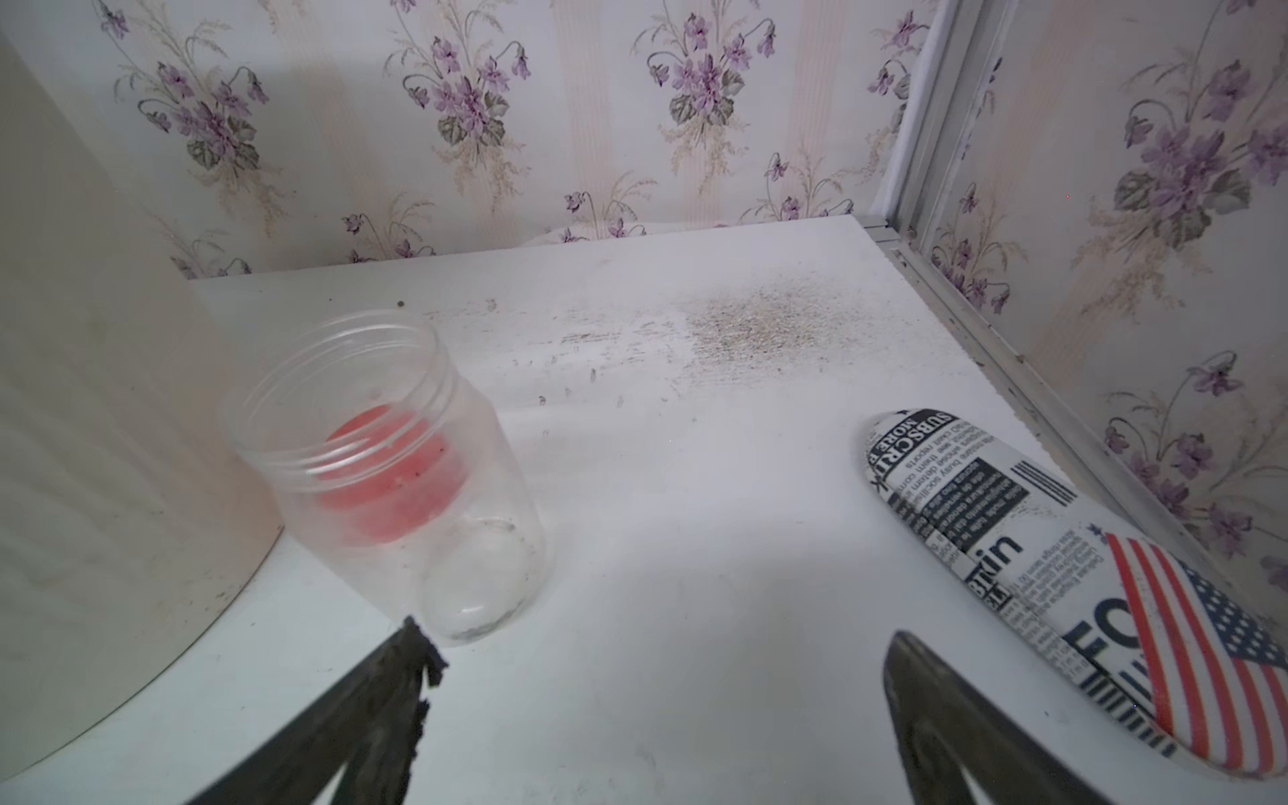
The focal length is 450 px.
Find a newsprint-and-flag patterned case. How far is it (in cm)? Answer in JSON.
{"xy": [1046, 543], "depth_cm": 18.5}
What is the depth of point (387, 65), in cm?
41.0
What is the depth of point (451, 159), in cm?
46.0
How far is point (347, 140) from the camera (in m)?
0.444
